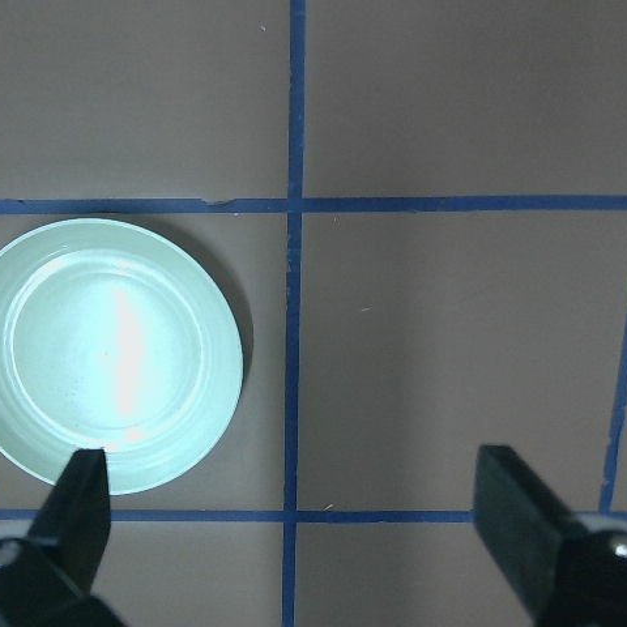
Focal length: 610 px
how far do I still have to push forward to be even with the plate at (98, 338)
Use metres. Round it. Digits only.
0.27
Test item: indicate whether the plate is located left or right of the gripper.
left
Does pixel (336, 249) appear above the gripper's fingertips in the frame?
yes
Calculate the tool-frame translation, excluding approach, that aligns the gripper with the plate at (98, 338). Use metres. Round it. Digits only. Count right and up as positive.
-0.12, -0.04
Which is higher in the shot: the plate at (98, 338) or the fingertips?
the plate at (98, 338)
